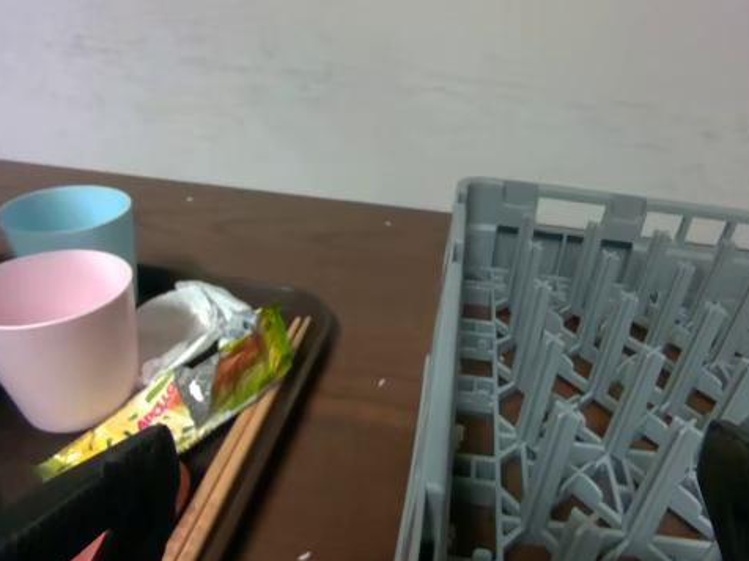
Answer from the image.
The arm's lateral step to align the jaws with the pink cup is 19.4 cm to the left.
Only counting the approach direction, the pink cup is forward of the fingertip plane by 13.7 cm.
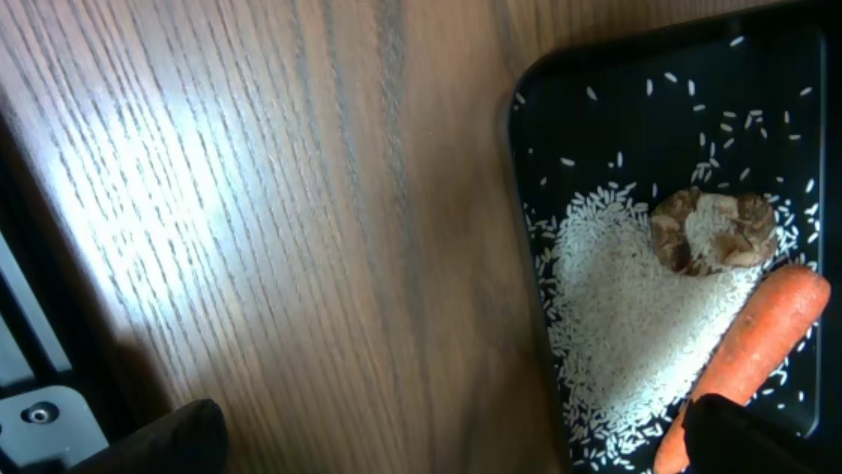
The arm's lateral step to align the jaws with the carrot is 16.3 cm to the right.
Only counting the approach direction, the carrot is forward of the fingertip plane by 13.2 cm.
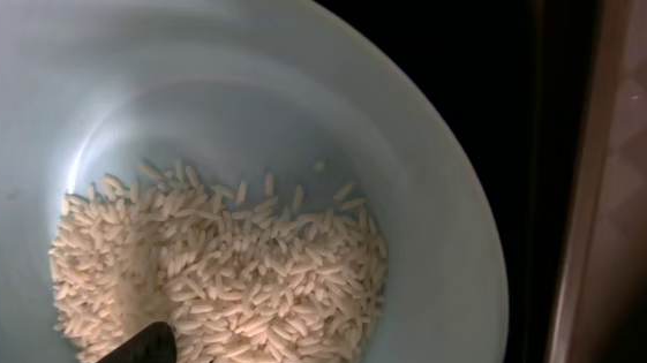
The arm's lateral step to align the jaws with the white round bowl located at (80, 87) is 5.5 cm to the left.
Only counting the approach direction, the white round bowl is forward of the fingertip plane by 2.8 cm.
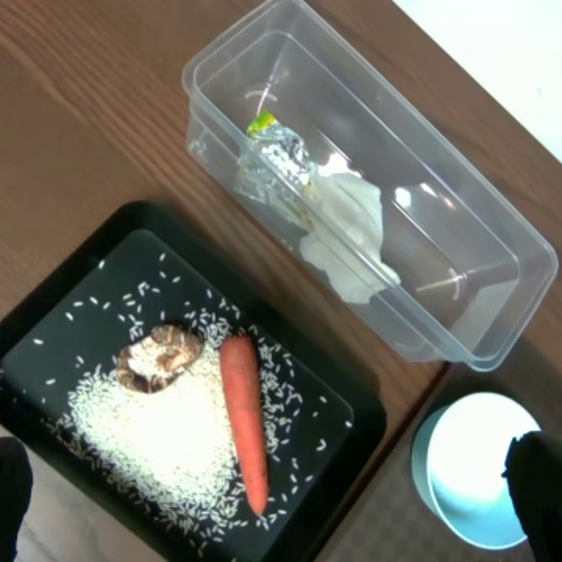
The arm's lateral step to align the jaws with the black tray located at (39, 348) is 17.2 cm to the left.
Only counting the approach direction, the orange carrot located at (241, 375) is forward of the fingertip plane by 24.6 cm.
